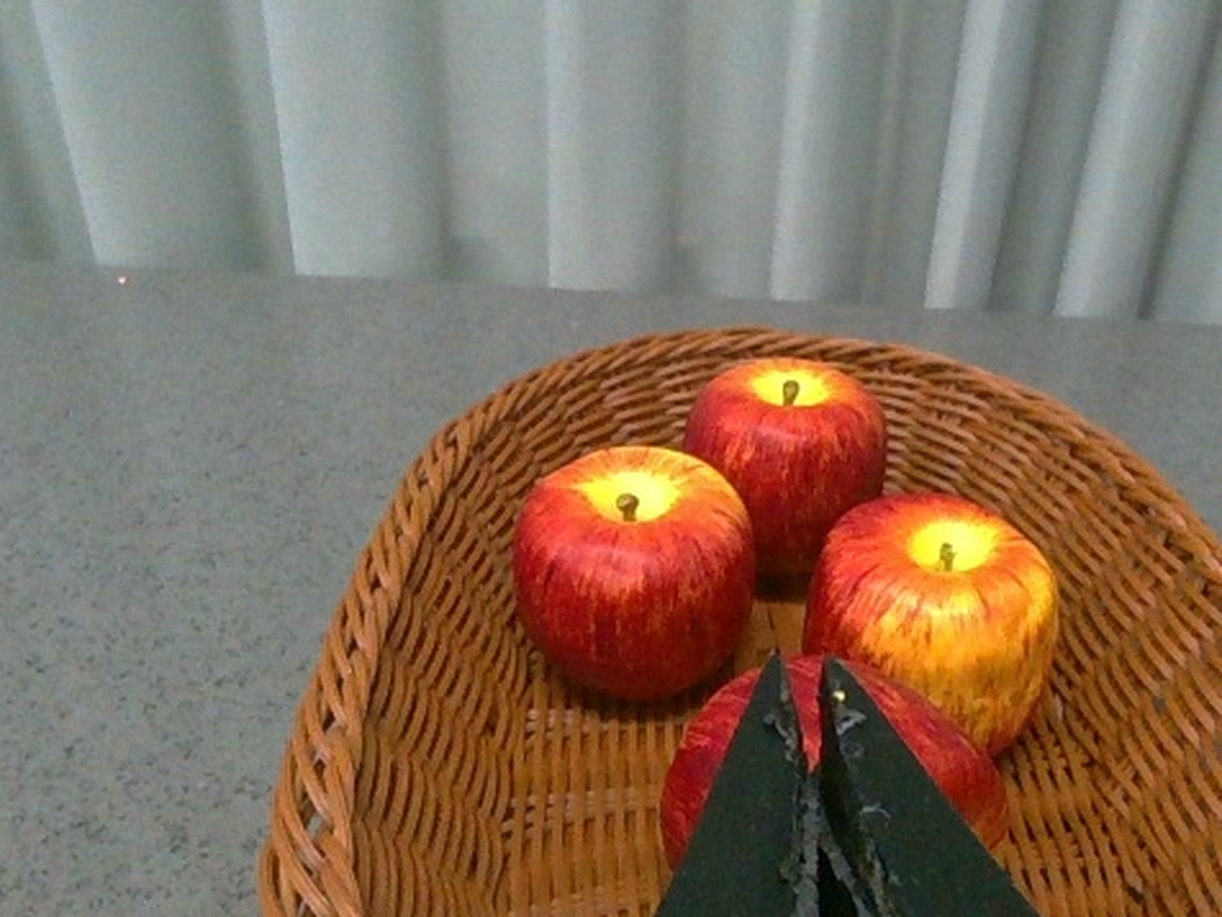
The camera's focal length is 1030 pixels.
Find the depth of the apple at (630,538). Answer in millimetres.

Looking through the camera, the apple at (630,538) is about 274 millimetres away.

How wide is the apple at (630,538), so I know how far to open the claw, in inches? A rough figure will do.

The apple at (630,538) is approximately 3 inches in width.

